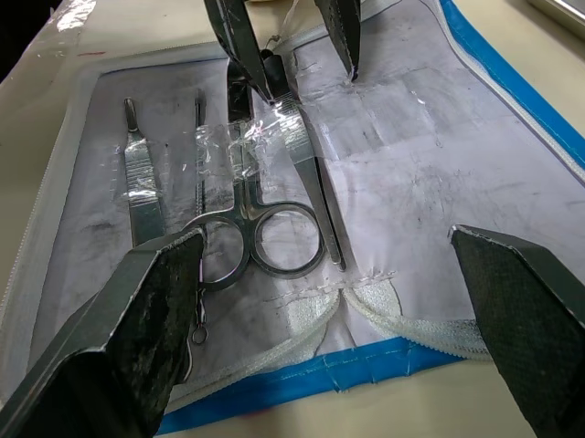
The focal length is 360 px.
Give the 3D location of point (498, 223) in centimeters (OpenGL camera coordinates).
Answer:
(6.0, -0.2, -10.1)

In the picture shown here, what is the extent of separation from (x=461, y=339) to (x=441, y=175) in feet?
0.17

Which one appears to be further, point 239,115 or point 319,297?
point 239,115

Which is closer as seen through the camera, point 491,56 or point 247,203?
point 247,203

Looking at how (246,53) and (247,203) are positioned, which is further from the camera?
(246,53)

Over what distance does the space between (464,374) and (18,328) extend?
0.369 ft

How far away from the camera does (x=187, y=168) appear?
0.408 ft

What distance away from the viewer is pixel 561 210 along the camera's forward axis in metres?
0.10

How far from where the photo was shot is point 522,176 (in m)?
0.11

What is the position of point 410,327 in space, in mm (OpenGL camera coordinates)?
(29, -27, -85)

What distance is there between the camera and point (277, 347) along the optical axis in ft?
0.28

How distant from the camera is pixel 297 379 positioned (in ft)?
0.27

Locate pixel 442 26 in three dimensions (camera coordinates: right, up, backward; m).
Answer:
(0.072, 0.089, -0.165)

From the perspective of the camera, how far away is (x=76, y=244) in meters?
0.11

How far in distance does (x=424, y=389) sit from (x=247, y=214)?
0.218ft

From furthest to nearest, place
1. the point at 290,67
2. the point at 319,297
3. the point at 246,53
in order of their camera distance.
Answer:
the point at 290,67 → the point at 246,53 → the point at 319,297

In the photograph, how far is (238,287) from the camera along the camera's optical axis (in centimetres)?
9.8

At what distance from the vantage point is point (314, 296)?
3.67 inches

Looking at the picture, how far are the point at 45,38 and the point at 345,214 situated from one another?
21.7 cm

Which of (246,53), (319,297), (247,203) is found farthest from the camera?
(246,53)

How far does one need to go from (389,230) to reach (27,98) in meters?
0.18

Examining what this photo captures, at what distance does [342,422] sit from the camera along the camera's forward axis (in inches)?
3.00

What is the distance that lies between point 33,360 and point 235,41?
0.396ft
